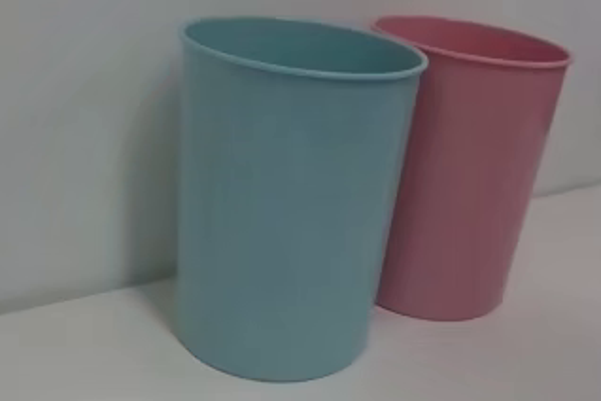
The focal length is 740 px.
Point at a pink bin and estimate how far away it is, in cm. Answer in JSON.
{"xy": [465, 163], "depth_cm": 55.6}
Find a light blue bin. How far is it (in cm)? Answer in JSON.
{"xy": [293, 190], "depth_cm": 44.7}
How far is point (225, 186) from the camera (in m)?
0.45
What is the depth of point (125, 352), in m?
0.52
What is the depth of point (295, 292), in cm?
48.0
